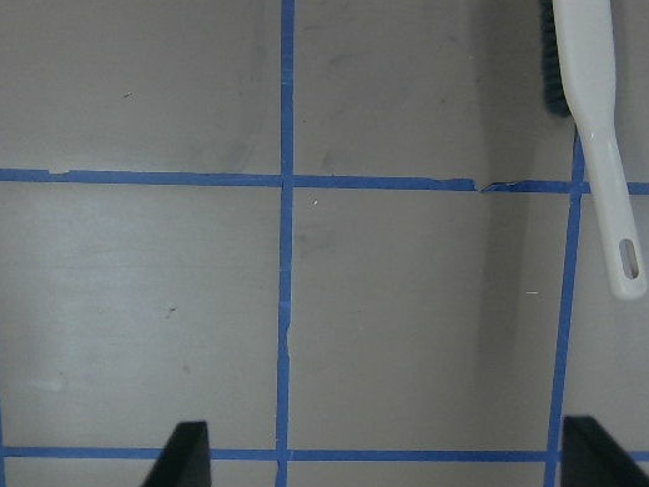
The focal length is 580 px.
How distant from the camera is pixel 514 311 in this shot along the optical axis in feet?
1.608

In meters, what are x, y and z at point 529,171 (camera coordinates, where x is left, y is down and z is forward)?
(-0.169, -0.059, 0.467)

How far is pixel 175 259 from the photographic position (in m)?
0.483

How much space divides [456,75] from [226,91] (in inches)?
7.23

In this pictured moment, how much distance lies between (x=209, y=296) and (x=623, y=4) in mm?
410

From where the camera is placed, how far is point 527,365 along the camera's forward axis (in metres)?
0.499

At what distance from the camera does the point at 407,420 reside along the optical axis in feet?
1.671

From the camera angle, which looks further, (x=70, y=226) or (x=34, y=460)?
(x=34, y=460)

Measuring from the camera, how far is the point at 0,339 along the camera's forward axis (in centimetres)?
49.7

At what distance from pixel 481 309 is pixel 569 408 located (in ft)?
0.404

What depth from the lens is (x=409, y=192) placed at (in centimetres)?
47.1

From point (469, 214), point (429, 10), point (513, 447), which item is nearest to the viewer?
point (429, 10)

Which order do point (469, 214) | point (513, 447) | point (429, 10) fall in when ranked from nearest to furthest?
point (429, 10)
point (469, 214)
point (513, 447)

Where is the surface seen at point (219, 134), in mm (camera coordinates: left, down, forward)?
(85, -88, 463)

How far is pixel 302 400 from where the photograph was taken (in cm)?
50.6

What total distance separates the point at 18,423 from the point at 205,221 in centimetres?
24.2

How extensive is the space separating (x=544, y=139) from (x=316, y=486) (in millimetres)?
358

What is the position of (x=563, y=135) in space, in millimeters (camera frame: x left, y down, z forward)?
(-195, -88, 462)

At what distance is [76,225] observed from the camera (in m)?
0.478

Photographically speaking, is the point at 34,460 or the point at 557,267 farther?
the point at 34,460

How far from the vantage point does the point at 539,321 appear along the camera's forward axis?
492 millimetres

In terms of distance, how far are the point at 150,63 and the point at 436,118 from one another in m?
0.231
